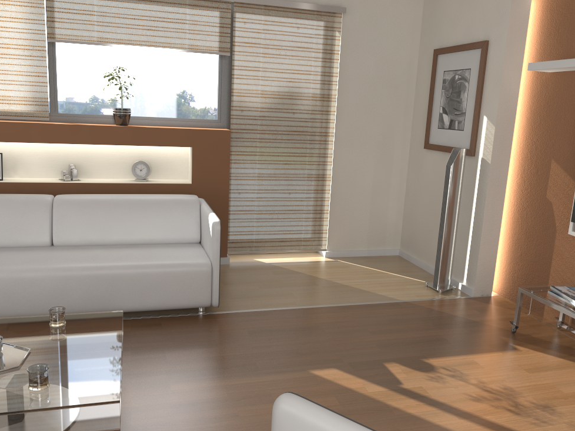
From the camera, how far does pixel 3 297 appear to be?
3124 millimetres

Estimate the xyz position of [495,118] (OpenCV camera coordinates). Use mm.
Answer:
(1563, -727, 3923)

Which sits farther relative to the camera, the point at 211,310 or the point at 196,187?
the point at 196,187

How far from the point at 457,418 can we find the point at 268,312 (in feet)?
5.02

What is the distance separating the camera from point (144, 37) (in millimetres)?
4233

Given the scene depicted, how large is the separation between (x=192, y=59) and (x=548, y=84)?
2885 millimetres

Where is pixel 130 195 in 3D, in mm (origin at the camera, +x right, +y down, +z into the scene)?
(-1188, -151, 3930)

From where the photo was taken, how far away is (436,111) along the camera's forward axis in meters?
4.67

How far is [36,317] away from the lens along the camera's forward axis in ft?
8.70

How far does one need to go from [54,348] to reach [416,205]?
3.60 meters

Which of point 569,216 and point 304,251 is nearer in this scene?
point 569,216

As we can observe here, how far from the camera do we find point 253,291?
13.3 ft

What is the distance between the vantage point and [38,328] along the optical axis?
2.52 meters

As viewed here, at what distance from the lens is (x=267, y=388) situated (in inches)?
105

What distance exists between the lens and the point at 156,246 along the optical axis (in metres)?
3.83

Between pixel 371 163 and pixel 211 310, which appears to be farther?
pixel 371 163

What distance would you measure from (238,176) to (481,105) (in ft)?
6.91

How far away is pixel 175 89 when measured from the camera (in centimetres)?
464

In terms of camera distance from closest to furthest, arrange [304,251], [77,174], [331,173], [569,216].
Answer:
[569,216] < [77,174] < [331,173] < [304,251]

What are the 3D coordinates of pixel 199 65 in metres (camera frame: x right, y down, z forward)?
(-0.79, -1.34, 4.65)

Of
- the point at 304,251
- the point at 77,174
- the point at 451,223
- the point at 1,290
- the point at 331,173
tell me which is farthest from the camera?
the point at 304,251

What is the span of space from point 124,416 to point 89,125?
2581mm

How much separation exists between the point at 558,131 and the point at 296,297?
7.28 feet
